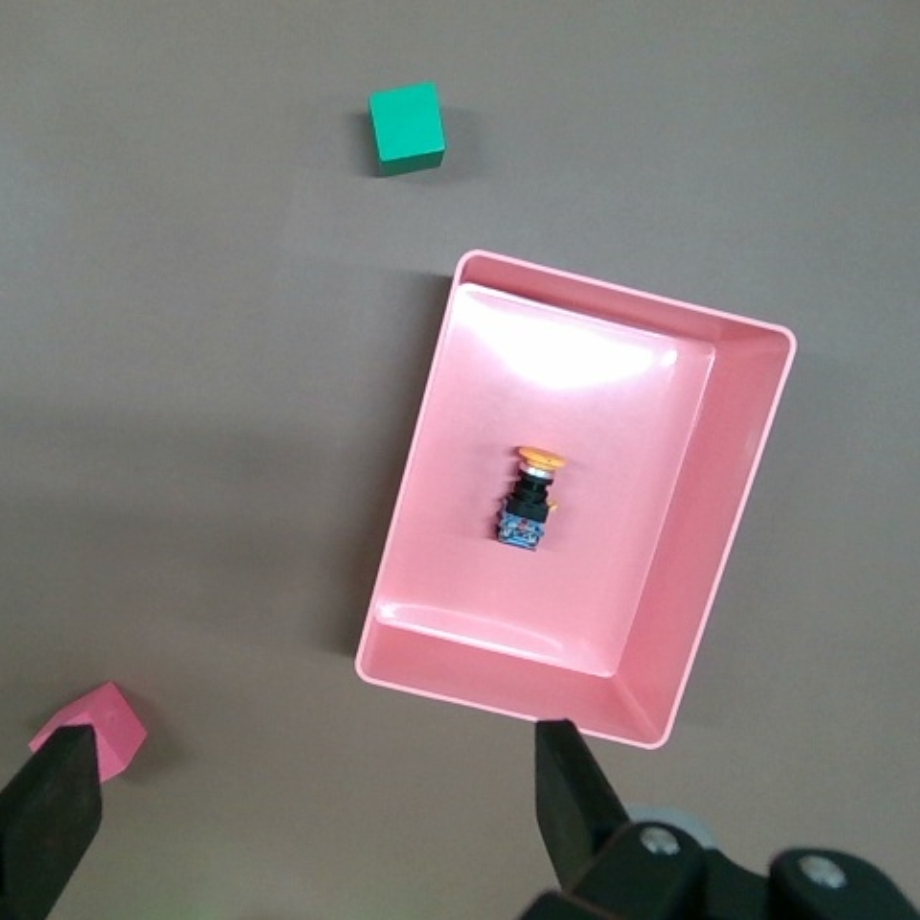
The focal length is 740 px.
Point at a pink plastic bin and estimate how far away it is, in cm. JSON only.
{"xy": [654, 391], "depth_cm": 60.7}
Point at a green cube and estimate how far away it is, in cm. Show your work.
Position in the image: (407, 119)
Opposite edges: (401, 87), (415, 170)
Size in pixels = √((415 - 401)² + (170 - 87)²) = 84 px
Real size ≈ 5.9 cm
Depth = focal length × real size / size in pixels = 740 × 5.9 / 84 = 52.0 cm
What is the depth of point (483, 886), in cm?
68.0
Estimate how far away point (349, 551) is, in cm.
63.5
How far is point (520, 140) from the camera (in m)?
0.58
